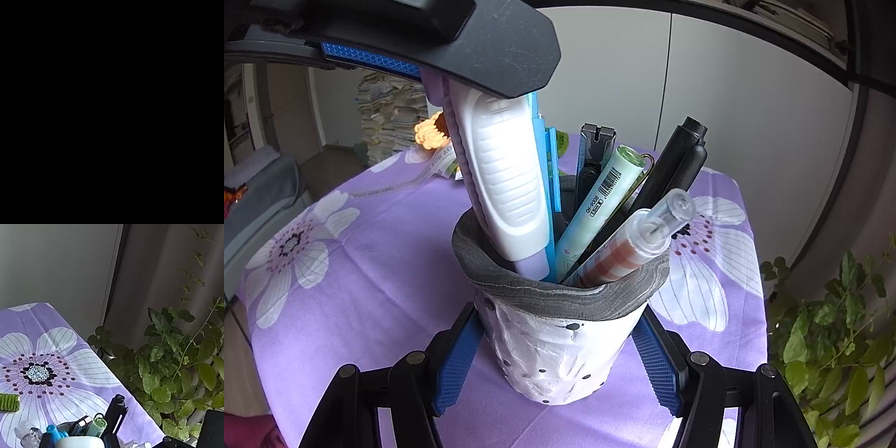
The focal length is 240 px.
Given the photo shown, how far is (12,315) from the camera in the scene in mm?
451

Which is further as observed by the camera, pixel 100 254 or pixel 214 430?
pixel 100 254

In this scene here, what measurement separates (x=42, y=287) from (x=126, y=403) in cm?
54.0

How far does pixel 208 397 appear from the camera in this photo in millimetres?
634

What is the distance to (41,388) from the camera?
0.32 meters

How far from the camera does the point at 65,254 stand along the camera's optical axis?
0.72 metres

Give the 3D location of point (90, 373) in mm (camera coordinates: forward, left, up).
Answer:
(363, 34, -58)

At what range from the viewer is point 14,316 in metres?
0.45

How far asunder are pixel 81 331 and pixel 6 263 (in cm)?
44.3

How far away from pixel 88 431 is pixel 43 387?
0.621 ft

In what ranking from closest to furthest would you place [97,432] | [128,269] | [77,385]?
[97,432], [77,385], [128,269]

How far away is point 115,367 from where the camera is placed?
26.51 inches

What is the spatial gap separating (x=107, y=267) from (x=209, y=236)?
395mm

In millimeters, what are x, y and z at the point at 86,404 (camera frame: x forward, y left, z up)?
(313, 34, -94)

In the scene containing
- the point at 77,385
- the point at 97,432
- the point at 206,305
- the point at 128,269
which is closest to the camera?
the point at 97,432

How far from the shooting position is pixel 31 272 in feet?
2.22

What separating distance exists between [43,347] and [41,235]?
40.9 cm

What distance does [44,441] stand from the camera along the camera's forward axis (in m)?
0.10

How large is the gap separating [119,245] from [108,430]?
81.6 centimetres

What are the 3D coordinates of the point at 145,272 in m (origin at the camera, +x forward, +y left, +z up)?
(0.835, -0.125, 0.233)

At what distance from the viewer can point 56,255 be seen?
0.70 metres

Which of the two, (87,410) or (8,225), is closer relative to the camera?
(87,410)

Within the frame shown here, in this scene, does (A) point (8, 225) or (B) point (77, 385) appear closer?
(B) point (77, 385)
